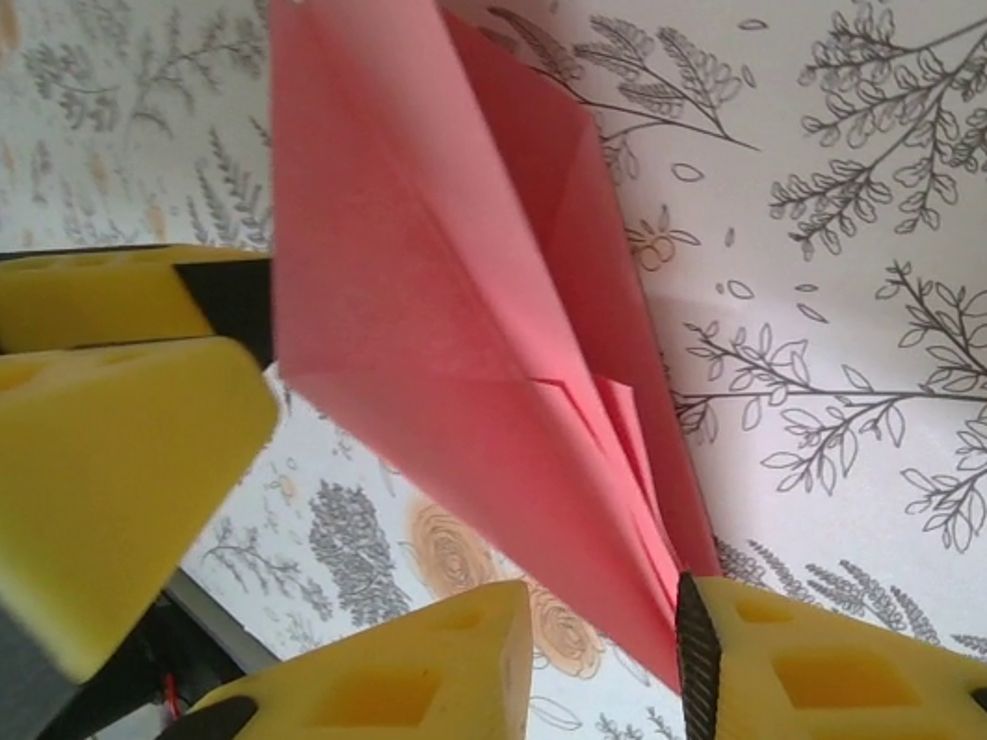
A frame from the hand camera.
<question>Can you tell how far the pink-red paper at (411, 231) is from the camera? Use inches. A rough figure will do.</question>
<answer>6 in.</answer>
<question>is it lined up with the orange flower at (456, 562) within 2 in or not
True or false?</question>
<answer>False.</answer>
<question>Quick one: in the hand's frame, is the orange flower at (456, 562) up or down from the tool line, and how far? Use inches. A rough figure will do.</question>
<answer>Down by 3 in.</answer>
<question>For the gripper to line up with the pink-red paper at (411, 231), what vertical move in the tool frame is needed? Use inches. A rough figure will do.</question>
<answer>Up by 1 in.</answer>
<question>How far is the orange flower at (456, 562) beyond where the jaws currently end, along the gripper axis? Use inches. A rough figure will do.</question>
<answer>4 in.</answer>
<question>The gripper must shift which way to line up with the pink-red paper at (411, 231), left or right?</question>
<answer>Left.</answer>
